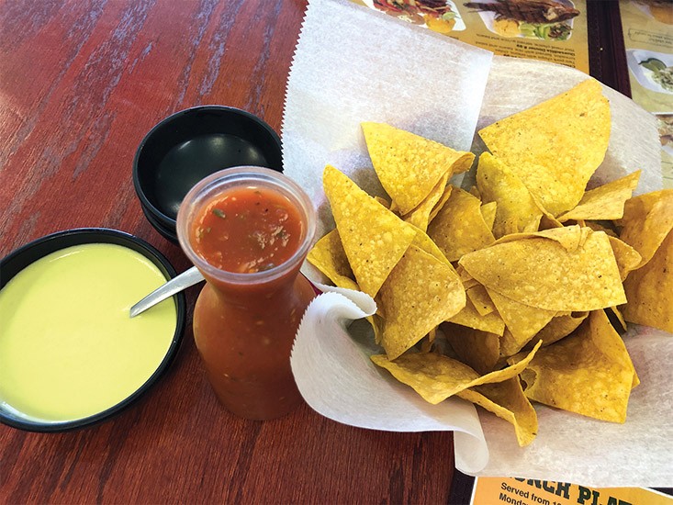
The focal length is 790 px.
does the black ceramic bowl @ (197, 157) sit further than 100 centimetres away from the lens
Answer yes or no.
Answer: No
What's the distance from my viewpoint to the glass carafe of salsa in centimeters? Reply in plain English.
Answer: The camera is 37.2 centimetres from the glass carafe of salsa.
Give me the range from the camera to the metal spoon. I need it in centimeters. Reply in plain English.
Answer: 47.4 centimetres.
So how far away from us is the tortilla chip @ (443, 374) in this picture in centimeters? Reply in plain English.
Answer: The camera is 44.9 centimetres from the tortilla chip @ (443, 374).
